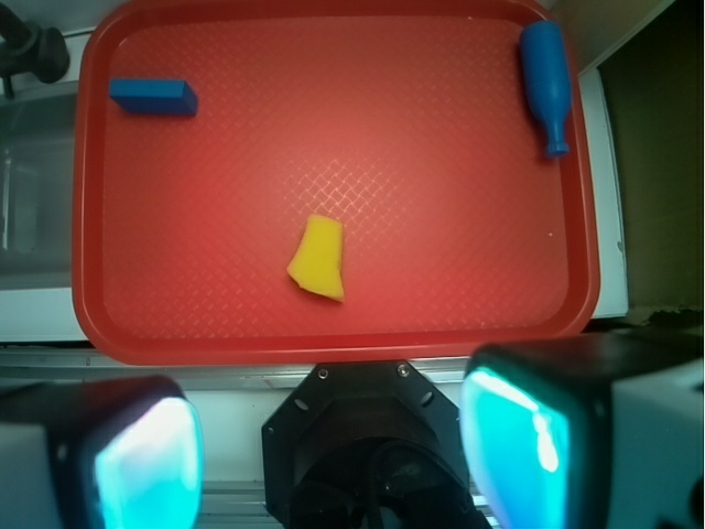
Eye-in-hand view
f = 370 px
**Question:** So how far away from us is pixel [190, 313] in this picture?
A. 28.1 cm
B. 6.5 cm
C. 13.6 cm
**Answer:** A

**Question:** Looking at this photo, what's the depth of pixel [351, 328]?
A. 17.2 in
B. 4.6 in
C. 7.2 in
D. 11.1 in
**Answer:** D

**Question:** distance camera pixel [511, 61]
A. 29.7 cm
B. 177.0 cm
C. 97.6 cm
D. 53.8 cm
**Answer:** A

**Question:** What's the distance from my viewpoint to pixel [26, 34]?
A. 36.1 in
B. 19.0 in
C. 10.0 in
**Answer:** C

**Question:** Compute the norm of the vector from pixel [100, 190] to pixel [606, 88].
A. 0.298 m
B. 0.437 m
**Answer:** B

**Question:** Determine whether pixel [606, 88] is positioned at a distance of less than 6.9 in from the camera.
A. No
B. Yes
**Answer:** A

